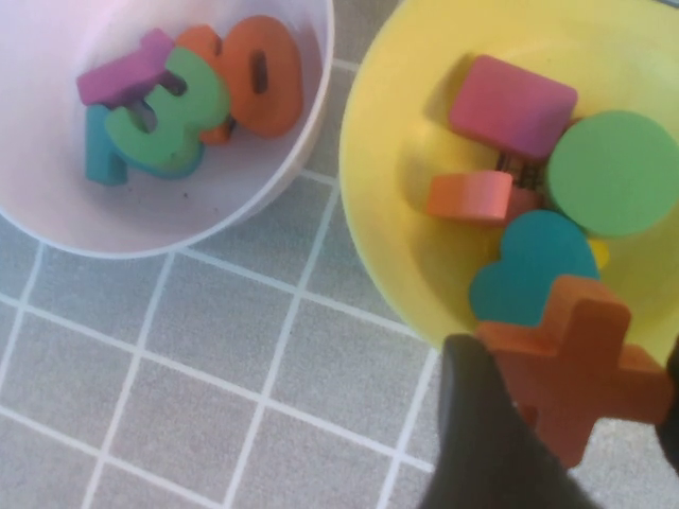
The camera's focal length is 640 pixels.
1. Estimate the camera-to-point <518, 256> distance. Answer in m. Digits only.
0.177
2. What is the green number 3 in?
The white bowl
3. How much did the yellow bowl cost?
Can't tell from the photo
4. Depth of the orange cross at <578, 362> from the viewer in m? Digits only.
0.116
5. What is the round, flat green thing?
A green disc, like a toy block
